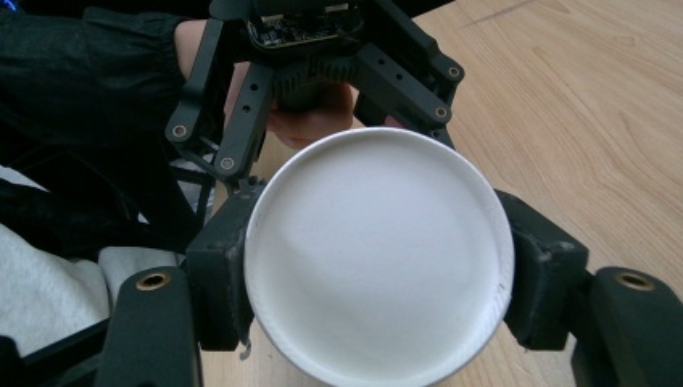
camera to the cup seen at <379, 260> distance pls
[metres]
0.078 metres.

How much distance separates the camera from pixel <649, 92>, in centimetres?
26.0 centimetres.

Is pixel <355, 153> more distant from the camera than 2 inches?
Yes.

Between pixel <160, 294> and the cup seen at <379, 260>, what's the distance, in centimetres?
4.4 centimetres.

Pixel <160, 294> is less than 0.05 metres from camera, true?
No.

